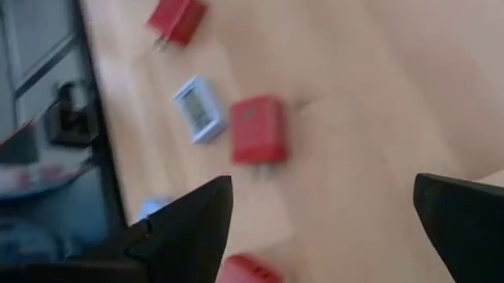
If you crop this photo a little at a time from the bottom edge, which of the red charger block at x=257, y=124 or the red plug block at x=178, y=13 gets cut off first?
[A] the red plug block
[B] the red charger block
B

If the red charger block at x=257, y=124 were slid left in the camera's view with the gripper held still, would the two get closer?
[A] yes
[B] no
B

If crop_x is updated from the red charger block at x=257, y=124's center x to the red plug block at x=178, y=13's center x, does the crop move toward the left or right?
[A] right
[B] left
B

